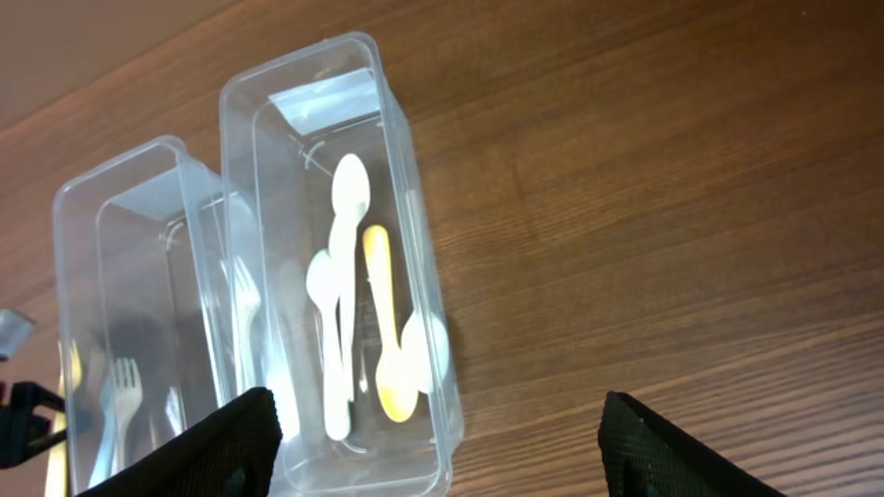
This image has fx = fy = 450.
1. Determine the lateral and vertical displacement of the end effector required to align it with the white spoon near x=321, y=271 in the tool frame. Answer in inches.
4.1in left; 4.4in down.
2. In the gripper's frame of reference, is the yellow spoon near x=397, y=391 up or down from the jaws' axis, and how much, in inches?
6.9in down.
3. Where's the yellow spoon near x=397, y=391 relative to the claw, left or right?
Left.
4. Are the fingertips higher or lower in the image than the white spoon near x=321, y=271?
Lower.
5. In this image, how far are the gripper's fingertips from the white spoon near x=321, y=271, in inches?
12.4in.
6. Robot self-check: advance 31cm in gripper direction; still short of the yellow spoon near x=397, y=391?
No.
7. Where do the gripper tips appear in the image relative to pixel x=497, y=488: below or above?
Above.
